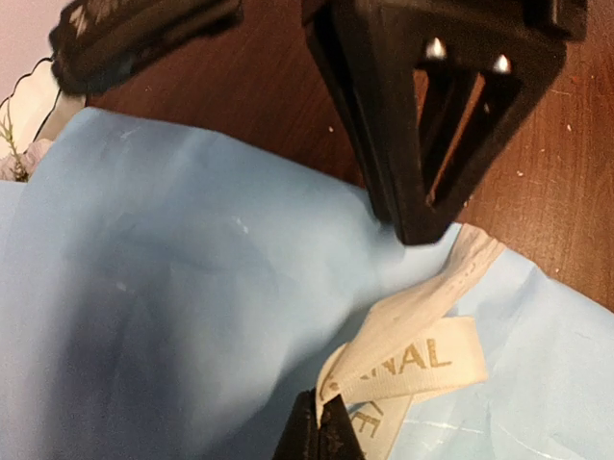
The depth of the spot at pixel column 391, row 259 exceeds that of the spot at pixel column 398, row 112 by 1.8 inches.
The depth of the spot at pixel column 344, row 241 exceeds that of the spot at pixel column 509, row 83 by 1.6 inches.
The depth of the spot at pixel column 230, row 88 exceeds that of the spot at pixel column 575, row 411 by 4.8 inches.
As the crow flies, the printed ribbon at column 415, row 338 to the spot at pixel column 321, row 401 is 1.4 inches.
